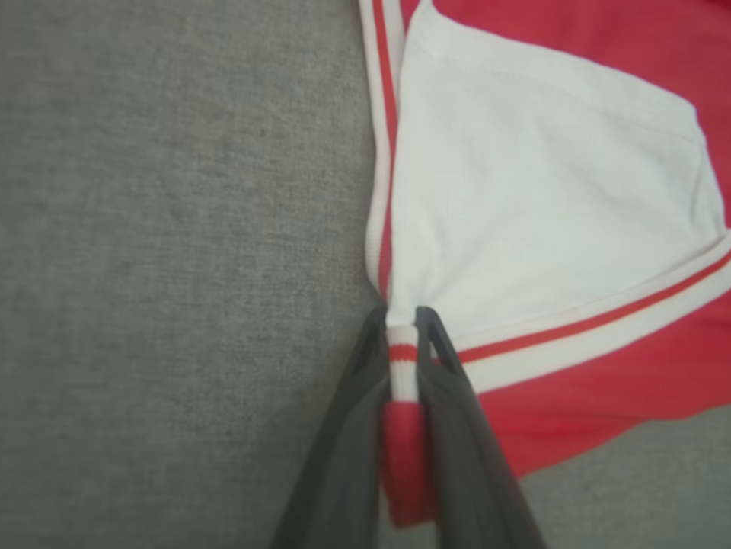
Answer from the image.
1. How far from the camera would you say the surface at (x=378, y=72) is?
The distance between the lens and the surface at (x=378, y=72) is 0.124m.
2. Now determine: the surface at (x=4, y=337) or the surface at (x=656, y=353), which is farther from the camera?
In this photo, of the surface at (x=4, y=337) and the surface at (x=656, y=353), the more distant one is the surface at (x=656, y=353).
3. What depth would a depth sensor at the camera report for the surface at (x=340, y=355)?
In this image, the depth of the surface at (x=340, y=355) is roughly 0.101m.
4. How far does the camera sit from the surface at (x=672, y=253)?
As far as I can tell, the surface at (x=672, y=253) is 0.128m from the camera.
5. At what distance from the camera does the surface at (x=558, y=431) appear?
Seen from the camera, the surface at (x=558, y=431) lies at a depth of 0.111m.
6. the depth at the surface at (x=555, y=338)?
The z-distance from the camera to the surface at (x=555, y=338) is 0.113m.
